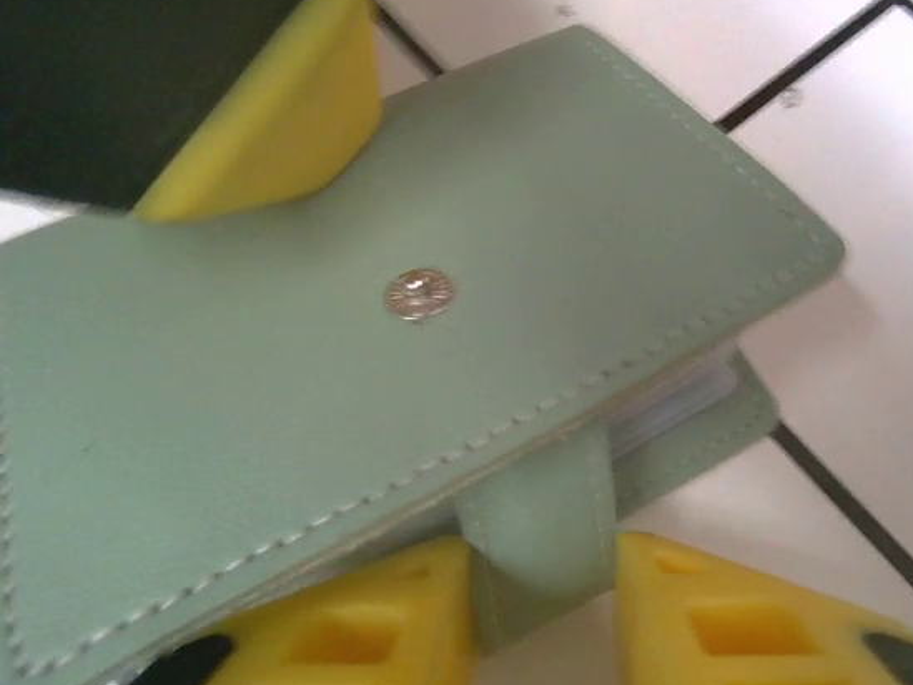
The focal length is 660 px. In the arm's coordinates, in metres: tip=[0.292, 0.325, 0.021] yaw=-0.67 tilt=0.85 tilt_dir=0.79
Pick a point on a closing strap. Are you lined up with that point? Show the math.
Closing strap: at (532, 529)
Where the gripper would land, going straight down: (546, 570)
Offset right in the picture ≈ -0.002 m
Offset up in the picture ≈ 0.005 m
Picture right, in the arm's axes = (cos(yaw), sin(yaw)) = (cos(-0.67), sin(-0.67)) = (0.784, -0.621)
Picture up, in the arm's axes = (-sin(yaw), cos(yaw)) = (0.621, 0.784)
Move = offset right × picture right + offset up × picture up = -0.002 × (0.784, -0.621) + 0.005 × (0.621, 0.784) = (0.002, 0.005) m
Target = tip + move = (0.292, 0.325) + (0.002, 0.005) = (0.294, 0.330) m
Length of the move = √(0.002² + 0.005²) = 0.005 m
Lined up (within 0.02 m)? 0.005 < 0.02, so yes
